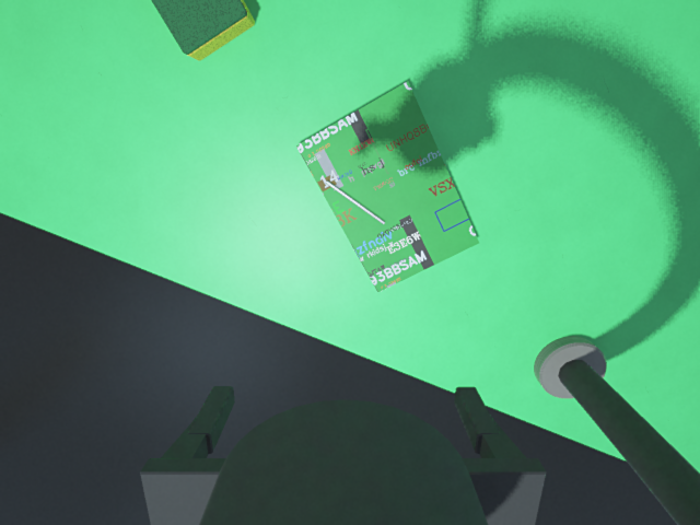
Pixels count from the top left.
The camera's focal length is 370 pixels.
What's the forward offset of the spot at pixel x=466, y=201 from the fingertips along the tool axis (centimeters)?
30.7 cm

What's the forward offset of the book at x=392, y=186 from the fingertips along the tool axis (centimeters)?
29.2 cm

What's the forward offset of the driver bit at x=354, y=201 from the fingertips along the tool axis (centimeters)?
28.9 cm

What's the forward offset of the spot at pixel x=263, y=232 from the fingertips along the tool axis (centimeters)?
31.1 cm

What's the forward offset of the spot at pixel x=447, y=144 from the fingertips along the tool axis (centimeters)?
30.6 cm

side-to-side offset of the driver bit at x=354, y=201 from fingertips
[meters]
Right by 0.011 m

